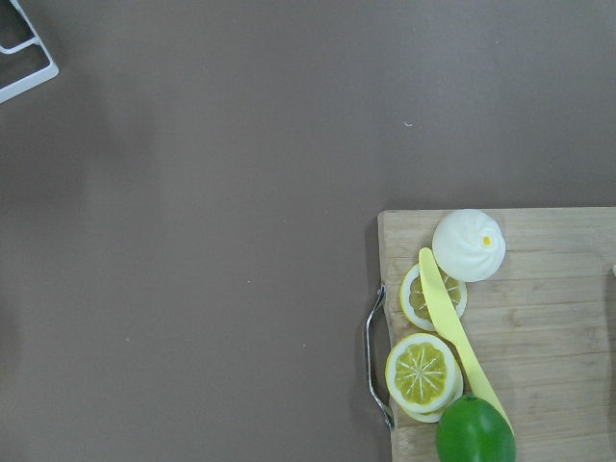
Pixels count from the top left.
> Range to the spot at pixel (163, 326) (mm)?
roughly 346 mm
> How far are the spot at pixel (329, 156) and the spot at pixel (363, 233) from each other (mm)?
roughly 73 mm
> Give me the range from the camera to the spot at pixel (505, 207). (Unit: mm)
roughly 418 mm
